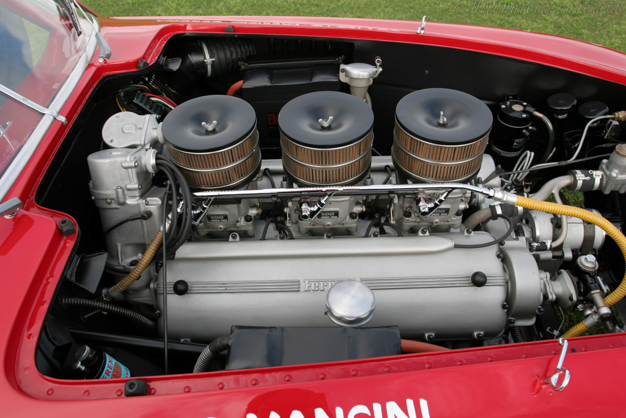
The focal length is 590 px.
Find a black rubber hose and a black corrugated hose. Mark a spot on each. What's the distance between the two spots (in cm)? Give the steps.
Black rubber hose: at (185, 203), depth ~ 98.3 cm
Black corrugated hose: at (108, 309), depth ~ 101.2 cm
Difference in the image plane ~ 22.7 cm
Depth difference = 101.2 - 98.3 = 2.9 cm
Straight-line distance = sqrt(difference in the image plane**2 + depth difference**2) = sqrt(22.7**2 + 2.9**2) = 22.9 cm
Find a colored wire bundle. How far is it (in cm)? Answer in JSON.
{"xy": [147, 92], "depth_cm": 129.1}
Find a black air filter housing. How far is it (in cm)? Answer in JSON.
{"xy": [213, 144], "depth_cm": 100.0}
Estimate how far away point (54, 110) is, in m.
1.049
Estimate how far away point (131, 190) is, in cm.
103.5
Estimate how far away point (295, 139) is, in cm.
99.9
